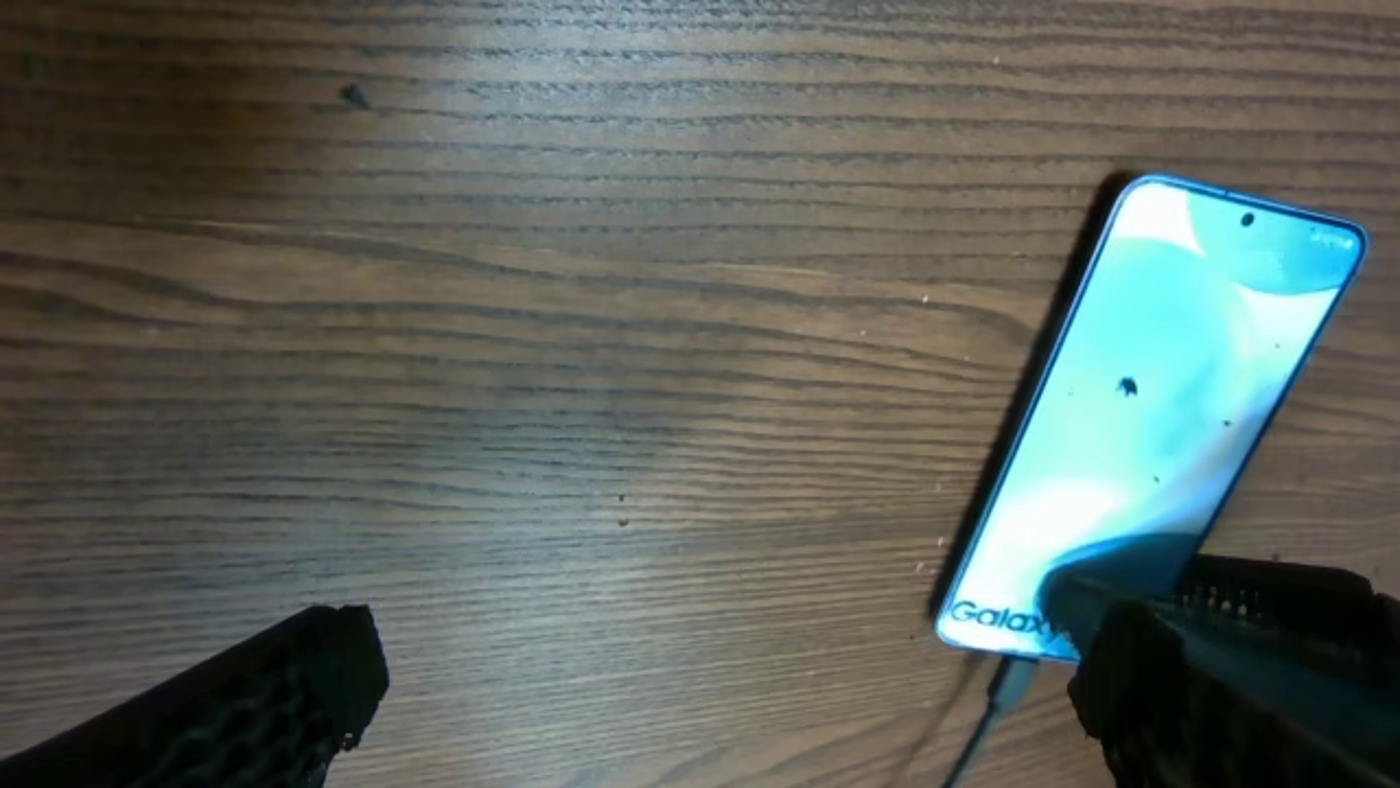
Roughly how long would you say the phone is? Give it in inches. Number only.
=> 6.2
